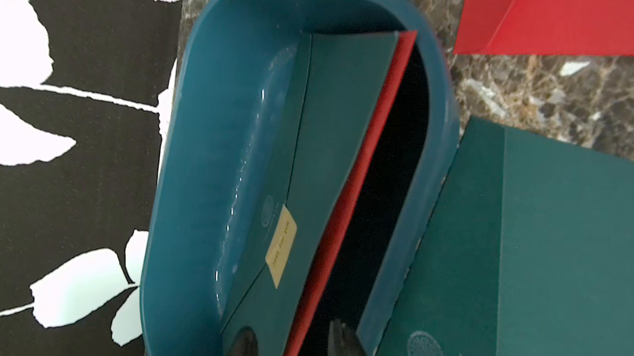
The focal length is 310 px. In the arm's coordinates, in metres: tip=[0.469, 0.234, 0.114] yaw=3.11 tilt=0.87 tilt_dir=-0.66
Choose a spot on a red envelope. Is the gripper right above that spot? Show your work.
Red envelope: pixel (356, 180)
Where the gripper would land: (419, 264)
Offset right in the picture ≈ 0.005 m, ignoring height (the point only appears left of the landing spot because of the viewpoint)
Offset up in the picture ≈ 0.044 m
Picture right, in the arm's axes = (cos(yaw), sin(yaw)) = (cos(3.11), sin(3.11)) = (-1.000, 0.032)
Picture up, in the arm's axes = (-sin(yaw), cos(yaw)) = (-0.032, -1.000)
Move = offset right × picture right + offset up × picture up = 0.005 × (-1.000, 0.032) + 0.044 × (-0.032, -1.000) = (-0.006, -0.044) m
Goal = tip + move = (0.469, 0.234) + (-0.006, -0.044) = (0.463, 0.190) m
Length of the move = √((-0.006)² + (-0.044)²) = 0.044 m
Lined up (within 0.02 m)? 0.044 ≥ 0.02, so no
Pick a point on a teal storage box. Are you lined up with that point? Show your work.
Teal storage box: pixel (186, 162)
Where the gripper would land: (419, 264)
Offset right in the picture ≈ -0.138 m
Offset up in the picture ≈ 0.049 m
Picture right, in the arm's axes = (cos(yaw), sin(yaw)) = (cos(3.11), sin(3.11)) = (-1.000, 0.032)
Picture up, in the arm's axes = (-sin(yaw), cos(yaw)) = (-0.032, -1.000)
Move = offset right × picture right + offset up × picture up = -0.138 × (-1.000, 0.032) + 0.049 × (-0.032, -1.000) = (0.136, -0.053) m
Goal = tip + move = (0.469, 0.234) + (0.136, -0.053) = (0.605, 0.181) m
Length of the move = √(0.136² + (-0.053)²) = 0.146 m
Lined up (within 0.02 m)? 0.146 ≥ 0.02, so no
